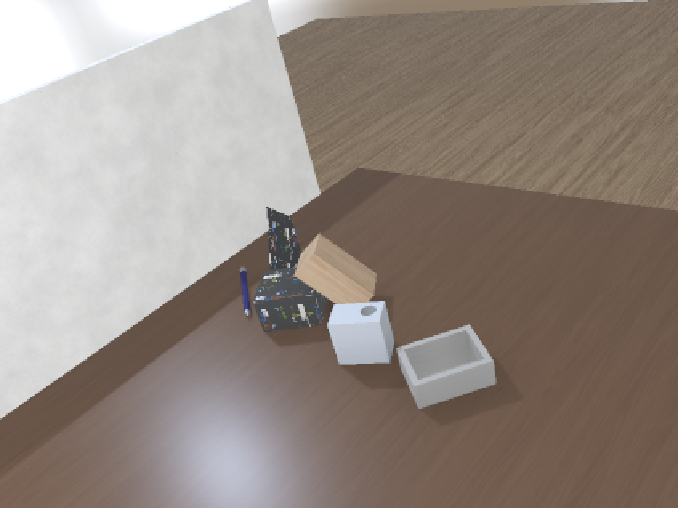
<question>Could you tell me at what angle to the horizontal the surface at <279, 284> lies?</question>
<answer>0°</answer>
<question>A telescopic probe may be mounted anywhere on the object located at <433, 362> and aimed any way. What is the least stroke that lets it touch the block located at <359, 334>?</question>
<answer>2.0 centimetres</answer>
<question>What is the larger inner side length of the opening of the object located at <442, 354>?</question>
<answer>7.4 centimetres</answer>
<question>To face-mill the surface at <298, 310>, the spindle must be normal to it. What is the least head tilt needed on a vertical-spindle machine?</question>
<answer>90°</answer>
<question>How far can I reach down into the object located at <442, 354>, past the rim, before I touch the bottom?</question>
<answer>2.6 centimetres</answer>
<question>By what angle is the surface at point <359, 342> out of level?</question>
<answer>90°</answer>
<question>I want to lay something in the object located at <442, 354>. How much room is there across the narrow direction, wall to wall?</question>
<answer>5.5 centimetres</answer>
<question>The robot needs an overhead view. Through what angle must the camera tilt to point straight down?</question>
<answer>61°</answer>
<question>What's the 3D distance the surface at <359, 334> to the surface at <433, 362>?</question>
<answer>9.0 centimetres</answer>
